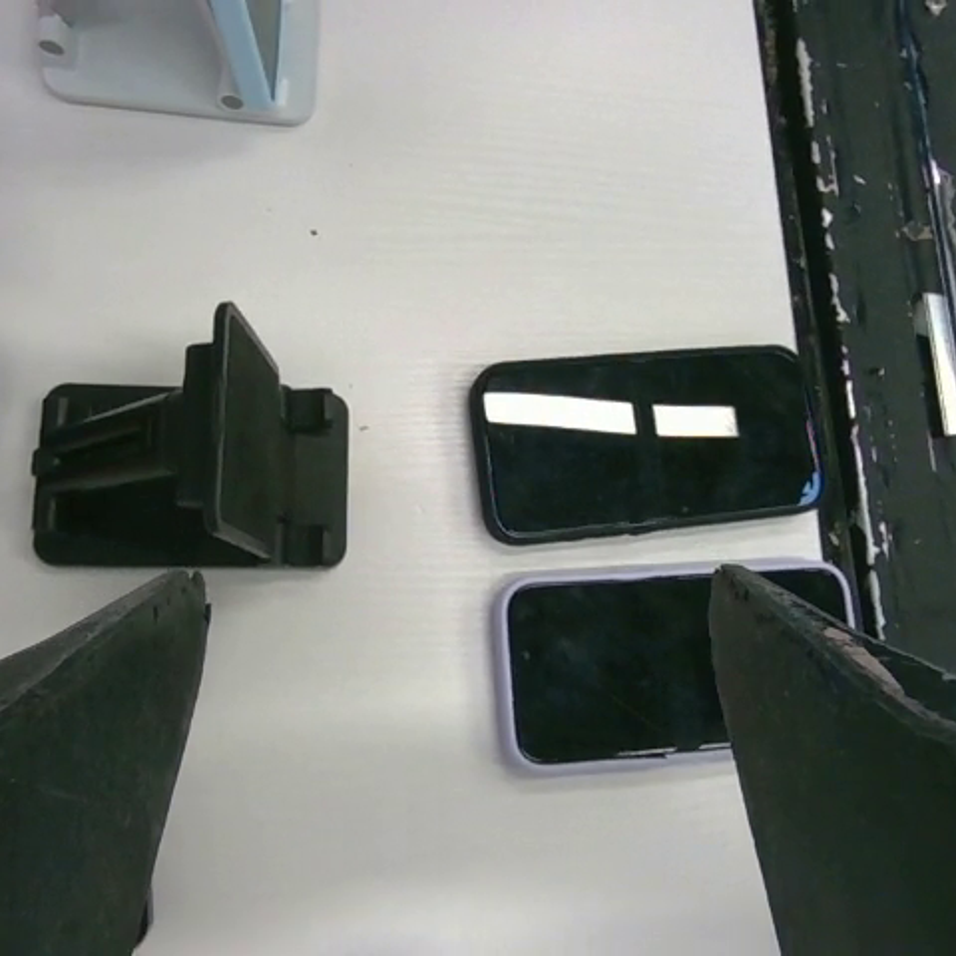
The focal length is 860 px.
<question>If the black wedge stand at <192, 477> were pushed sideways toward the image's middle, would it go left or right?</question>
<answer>right</answer>
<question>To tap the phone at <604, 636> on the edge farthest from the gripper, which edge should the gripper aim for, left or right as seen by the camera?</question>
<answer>right</answer>
